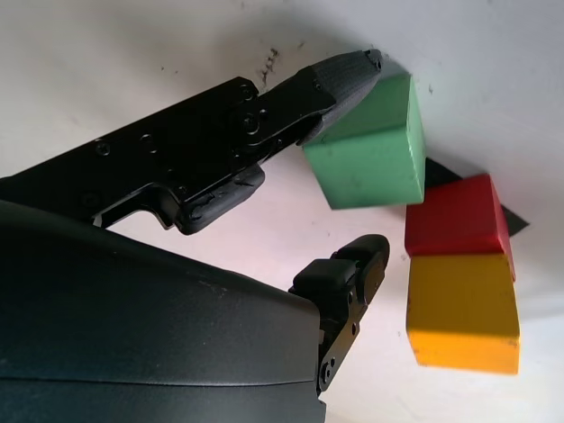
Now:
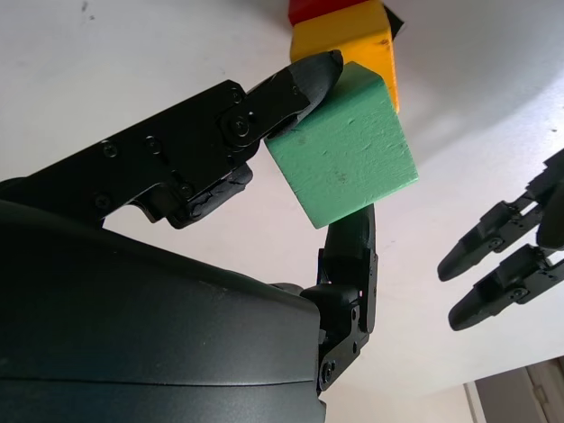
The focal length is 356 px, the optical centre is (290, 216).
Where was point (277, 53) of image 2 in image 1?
[381, 225]
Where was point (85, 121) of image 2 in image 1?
[192, 244]
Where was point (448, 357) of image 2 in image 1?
out of view
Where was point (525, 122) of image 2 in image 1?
out of view
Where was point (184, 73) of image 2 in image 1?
[285, 226]
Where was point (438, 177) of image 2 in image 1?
[544, 333]
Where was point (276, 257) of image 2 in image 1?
[355, 356]
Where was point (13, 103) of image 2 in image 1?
[136, 226]
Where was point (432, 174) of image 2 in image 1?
[538, 330]
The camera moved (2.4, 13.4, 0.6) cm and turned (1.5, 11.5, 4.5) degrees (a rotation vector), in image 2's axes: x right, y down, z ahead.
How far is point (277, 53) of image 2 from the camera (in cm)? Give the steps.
Match in image 1: (381, 225)
Lens distortion: small
Corrected for the turn = (381, 225) rotated by (-1.5, -11.5, -4.5) degrees = (309, 230)
Shift in y = 230 - 53 = 177 px
Pixels from centre = 230 - 216 = 14 px
Depth = (focal length * move down - pixels from centre * move ahead) / shift = (356 * 13.4 - 14 * 0.6) / 177 = (4770.4 - 8.4) / 177 = 4762 / 177 = 26.9 cm
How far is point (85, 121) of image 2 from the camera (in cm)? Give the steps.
Match in image 1: (192, 244)
Lens distortion: small
Corrected for the turn = (192, 244) rotated by (-1.5, -11.5, -4.5) degrees = (112, 267)
Shift in y = 267 - 121 = 146 px
Pixels from centre = 267 - 216 = 51 px
Depth = (focal length * move down - pixels from centre * move ahead) / shift = (356 * 13.4 - 51 * 0.6) / 146 = (4770.4 - 30.6) / 146 = 4739.8 / 146 = 32.5 cm
